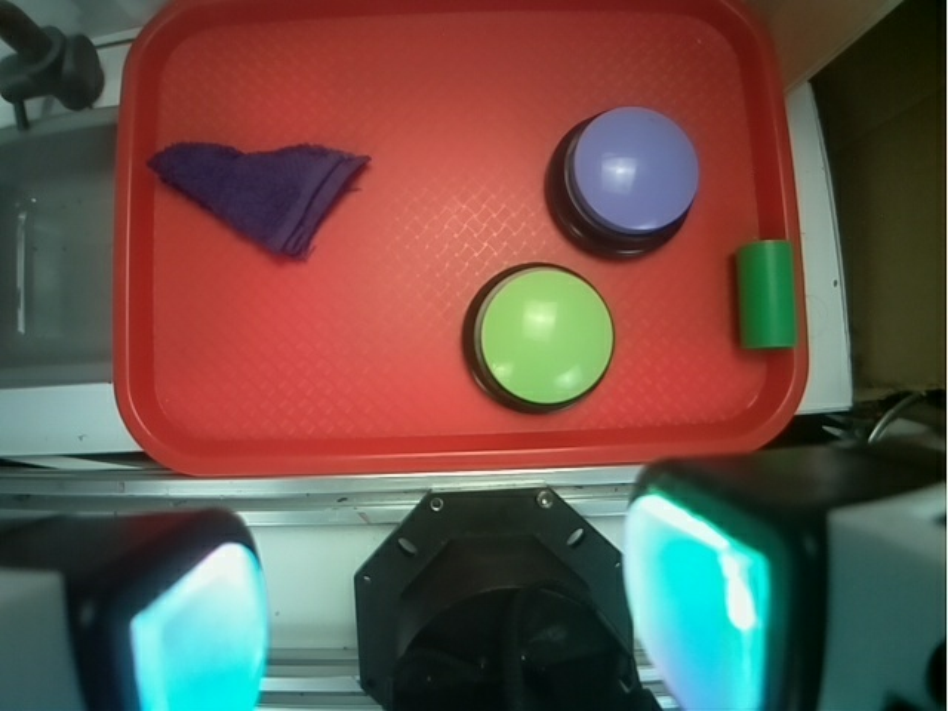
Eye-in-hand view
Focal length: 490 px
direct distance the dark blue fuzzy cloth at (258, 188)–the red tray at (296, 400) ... 13 centimetres.
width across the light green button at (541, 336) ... 7 centimetres.
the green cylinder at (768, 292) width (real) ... 3 centimetres.
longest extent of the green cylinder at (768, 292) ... 6 centimetres.
